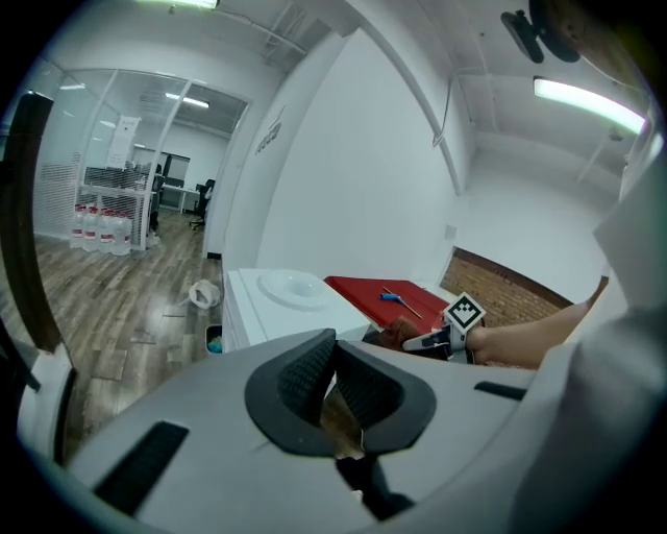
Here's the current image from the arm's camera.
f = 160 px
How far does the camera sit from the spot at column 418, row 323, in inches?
26.3 inches
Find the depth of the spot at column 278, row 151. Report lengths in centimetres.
59.5 centimetres
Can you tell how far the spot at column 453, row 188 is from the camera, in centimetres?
166.1 centimetres
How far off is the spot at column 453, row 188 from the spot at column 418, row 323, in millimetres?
1990 millimetres
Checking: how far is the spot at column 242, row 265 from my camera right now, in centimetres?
79.7 centimetres
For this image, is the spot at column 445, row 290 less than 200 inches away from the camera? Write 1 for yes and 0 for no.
1
